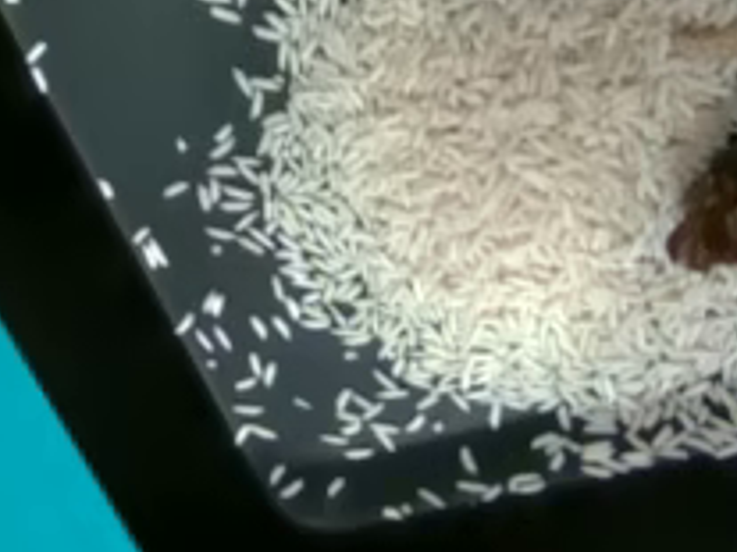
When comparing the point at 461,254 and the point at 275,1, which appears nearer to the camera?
the point at 275,1

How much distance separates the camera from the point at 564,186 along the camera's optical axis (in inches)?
9.09

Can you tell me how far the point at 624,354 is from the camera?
0.250m

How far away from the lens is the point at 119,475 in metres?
0.247

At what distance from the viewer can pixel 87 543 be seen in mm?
303

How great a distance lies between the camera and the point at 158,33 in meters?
0.228

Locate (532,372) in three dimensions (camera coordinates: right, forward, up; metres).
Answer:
(0.033, 0.256, -0.019)

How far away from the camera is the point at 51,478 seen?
293mm

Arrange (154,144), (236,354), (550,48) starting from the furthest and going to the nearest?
(236,354) > (154,144) > (550,48)

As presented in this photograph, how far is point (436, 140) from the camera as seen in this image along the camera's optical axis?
0.230 meters

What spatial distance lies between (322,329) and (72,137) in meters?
0.069

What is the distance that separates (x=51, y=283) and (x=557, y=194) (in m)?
0.104

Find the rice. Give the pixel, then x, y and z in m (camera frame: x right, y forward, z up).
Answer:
[542,115], at (0.032, 0.224, 0.031)

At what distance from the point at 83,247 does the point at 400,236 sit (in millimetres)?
68

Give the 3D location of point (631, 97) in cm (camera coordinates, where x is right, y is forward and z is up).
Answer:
(4.7, 22.0, 3.3)

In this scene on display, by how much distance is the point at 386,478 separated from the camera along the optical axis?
278 millimetres

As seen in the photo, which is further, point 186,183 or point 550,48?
point 186,183

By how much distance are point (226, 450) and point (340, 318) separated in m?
0.047
